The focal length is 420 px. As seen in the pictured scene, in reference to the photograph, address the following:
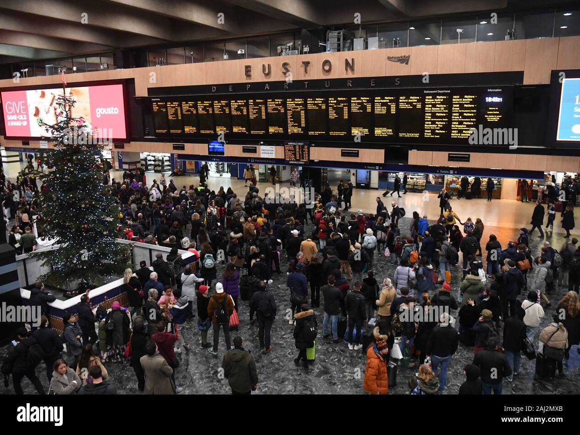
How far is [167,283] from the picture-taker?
9882 mm

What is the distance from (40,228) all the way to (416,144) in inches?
462

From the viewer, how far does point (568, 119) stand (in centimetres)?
1200

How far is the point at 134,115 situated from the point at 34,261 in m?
10.4

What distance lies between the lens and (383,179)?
26.0m

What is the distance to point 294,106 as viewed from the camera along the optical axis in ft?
52.7

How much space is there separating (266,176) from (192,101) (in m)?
12.4

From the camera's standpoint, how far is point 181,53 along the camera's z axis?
22107mm

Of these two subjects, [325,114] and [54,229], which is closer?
[54,229]

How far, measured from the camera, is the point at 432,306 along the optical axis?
24.3ft

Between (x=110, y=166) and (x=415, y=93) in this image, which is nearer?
(x=415, y=93)

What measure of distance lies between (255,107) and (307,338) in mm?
11655

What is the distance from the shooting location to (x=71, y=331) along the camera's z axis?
7385mm

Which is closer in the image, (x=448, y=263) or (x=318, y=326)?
(x=318, y=326)

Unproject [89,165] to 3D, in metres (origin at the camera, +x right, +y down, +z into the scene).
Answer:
(-5.33, -1.37, 11.03)

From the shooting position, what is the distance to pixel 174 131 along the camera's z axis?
19.2 meters

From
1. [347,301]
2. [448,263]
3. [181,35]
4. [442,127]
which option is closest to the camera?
[347,301]

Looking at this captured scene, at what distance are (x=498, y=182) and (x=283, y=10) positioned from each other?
15.4 meters

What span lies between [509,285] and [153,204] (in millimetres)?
13238

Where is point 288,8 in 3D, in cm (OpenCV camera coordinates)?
(-5, -751, 1495)

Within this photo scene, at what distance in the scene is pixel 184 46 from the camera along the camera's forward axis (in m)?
21.9

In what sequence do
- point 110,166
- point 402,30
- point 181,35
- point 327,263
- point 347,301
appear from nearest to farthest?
point 347,301, point 327,263, point 402,30, point 181,35, point 110,166

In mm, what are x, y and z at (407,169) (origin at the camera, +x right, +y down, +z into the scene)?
(4204, -1735, 14869)
